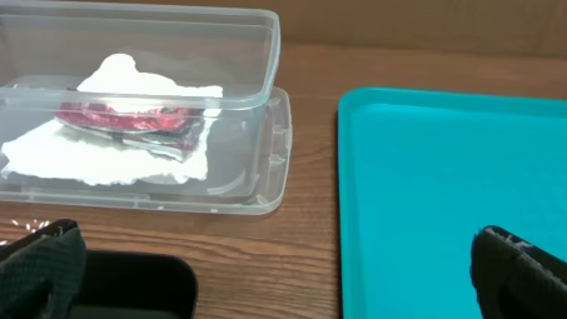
Euclidean distance to the teal tray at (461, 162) from fingertips: 334 mm
